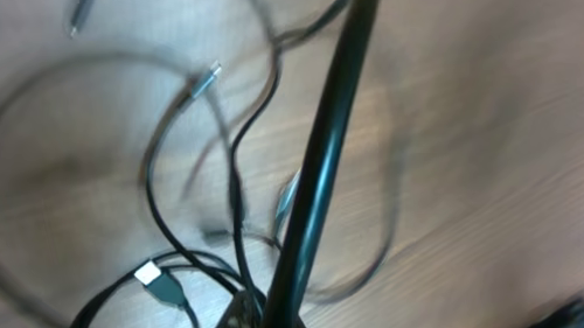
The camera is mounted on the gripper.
Looking through the camera, the spot at column 535, row 245 is about 476mm away.
Looking through the camera, the spot at column 90, row 4 is about 244mm away.
Looking through the camera, the spot at column 465, row 14 is about 363mm away.
Looking through the camera, the spot at column 549, row 67 is about 420mm away.
Looking through the camera, the spot at column 401, row 306 is about 410mm away.
Looking through the camera, the spot at column 419, row 121 is about 369mm away.
Relative to the camera, the spot at column 426, row 154 sits at a depth of 380mm.
